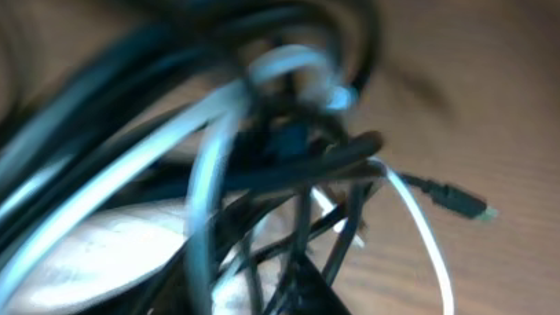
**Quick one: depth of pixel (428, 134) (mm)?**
Roughly 259mm

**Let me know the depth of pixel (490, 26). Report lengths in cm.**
Roughly 25.8cm

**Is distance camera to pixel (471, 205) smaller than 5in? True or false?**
False

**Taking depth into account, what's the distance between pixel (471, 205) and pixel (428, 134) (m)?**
Roughly 0.047m

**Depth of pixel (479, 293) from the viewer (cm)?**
Roughly 26.5cm

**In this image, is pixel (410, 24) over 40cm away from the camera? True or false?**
False

